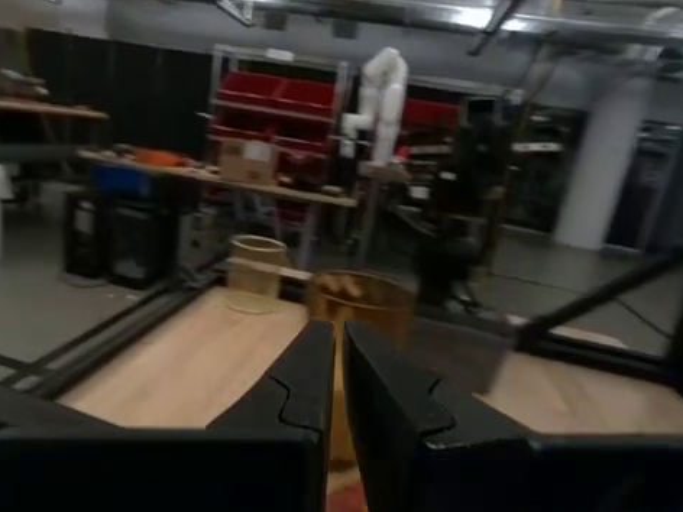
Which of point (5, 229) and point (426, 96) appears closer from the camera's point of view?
point (5, 229)

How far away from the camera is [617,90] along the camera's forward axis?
5.074 m

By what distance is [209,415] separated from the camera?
1.433 ft

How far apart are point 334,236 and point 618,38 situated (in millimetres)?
3630

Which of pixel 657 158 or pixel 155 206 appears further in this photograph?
pixel 657 158

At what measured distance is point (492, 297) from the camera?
4.151m

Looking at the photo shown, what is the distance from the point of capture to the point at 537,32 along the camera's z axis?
4.958 m

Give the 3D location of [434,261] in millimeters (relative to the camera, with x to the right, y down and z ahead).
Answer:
(141, 8, 736)

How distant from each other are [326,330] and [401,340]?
0.294 m

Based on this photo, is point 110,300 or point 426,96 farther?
point 426,96

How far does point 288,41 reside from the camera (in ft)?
16.356

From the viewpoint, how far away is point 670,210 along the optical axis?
17.135ft

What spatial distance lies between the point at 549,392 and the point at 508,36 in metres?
5.190

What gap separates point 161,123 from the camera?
465.2 centimetres

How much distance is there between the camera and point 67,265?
3.041 meters

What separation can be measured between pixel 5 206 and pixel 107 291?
6.975 feet

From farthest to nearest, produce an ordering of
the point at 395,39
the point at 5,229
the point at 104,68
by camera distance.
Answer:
1. the point at 395,39
2. the point at 104,68
3. the point at 5,229

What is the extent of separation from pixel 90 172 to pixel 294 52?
2635 millimetres

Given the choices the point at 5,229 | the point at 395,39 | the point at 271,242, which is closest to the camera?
the point at 271,242

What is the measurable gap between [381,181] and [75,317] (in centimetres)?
191.6

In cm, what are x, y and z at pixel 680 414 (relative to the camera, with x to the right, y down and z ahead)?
(45.1, 21.2, 65.9)

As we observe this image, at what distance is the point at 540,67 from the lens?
5.090 m

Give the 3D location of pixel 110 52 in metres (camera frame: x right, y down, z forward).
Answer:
(-2.291, -2.018, 4.456)
